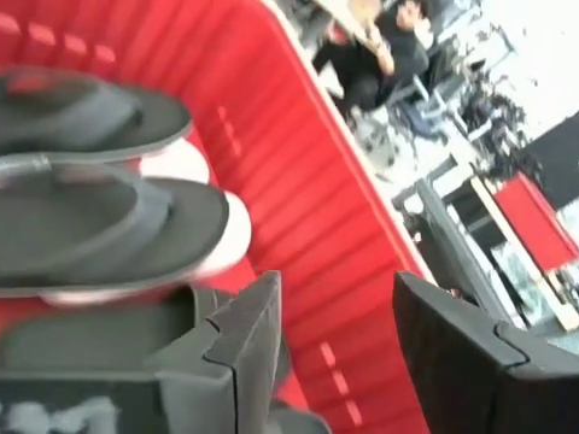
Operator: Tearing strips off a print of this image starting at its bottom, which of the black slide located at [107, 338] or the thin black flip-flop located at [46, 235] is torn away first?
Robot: the black slide
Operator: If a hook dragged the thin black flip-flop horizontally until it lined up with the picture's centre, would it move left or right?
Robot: right
